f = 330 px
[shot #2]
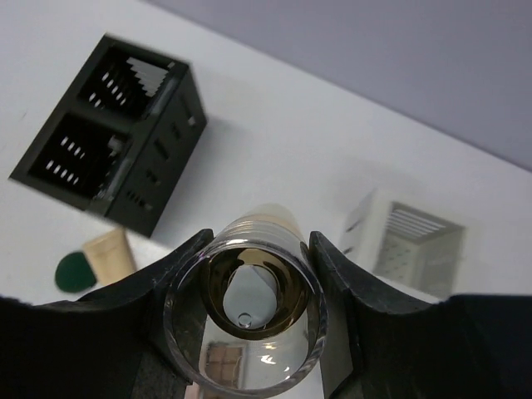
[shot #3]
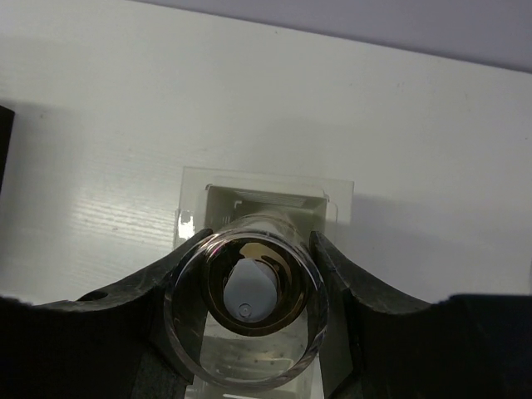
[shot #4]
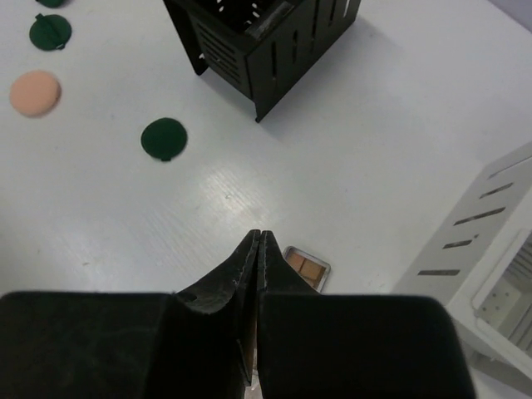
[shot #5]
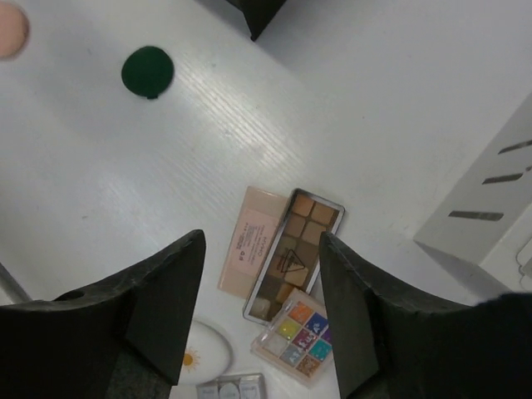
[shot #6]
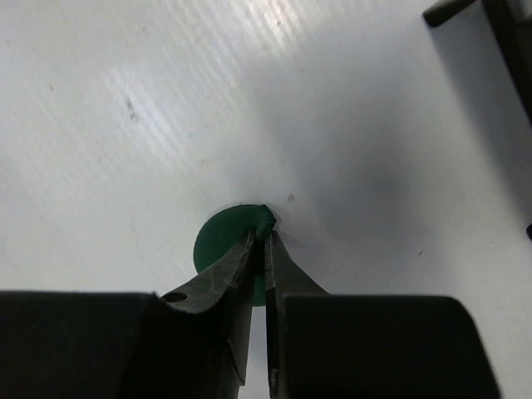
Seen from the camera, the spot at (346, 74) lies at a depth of 122 millimeters.
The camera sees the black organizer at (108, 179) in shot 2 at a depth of 314 millimeters.
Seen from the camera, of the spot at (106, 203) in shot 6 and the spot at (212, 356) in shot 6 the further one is the spot at (106, 203) in shot 6.
